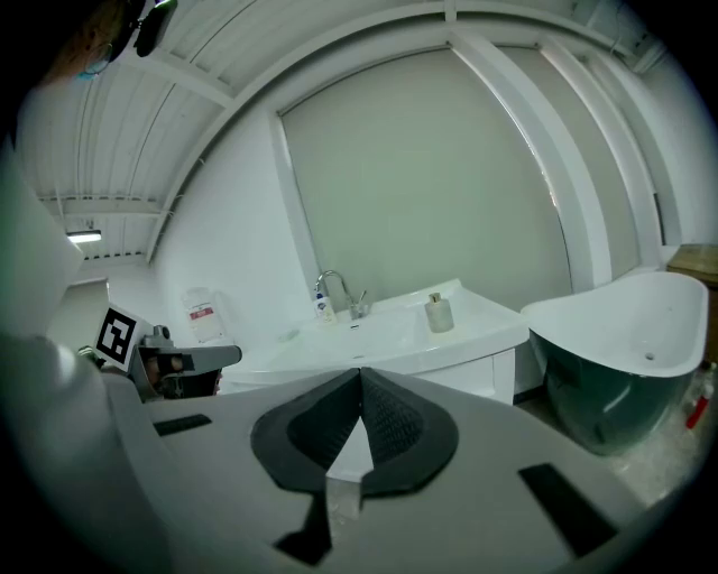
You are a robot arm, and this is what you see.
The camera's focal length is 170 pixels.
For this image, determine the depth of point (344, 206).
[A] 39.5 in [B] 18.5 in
[A] 39.5 in
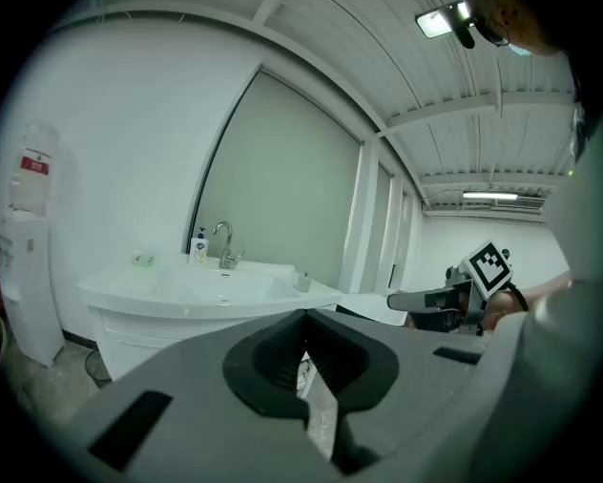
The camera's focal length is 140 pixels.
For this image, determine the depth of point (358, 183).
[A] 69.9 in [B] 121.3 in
[A] 69.9 in
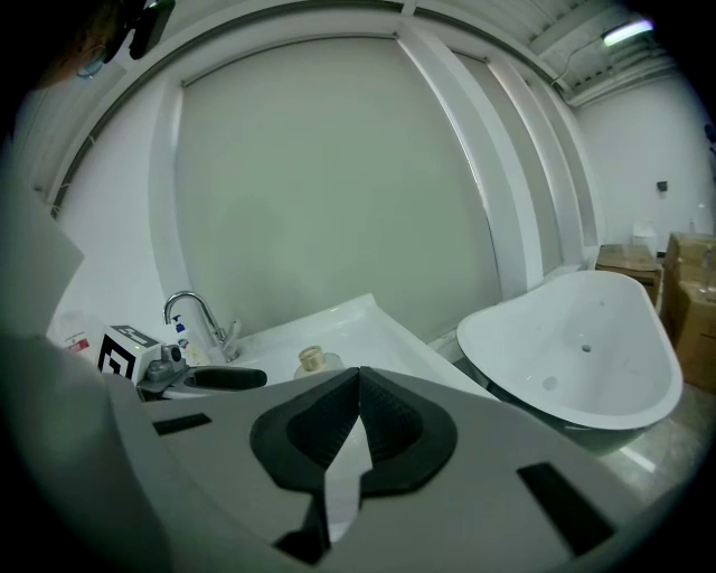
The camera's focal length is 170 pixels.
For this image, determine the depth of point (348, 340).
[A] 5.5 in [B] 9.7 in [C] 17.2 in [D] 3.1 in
[C] 17.2 in
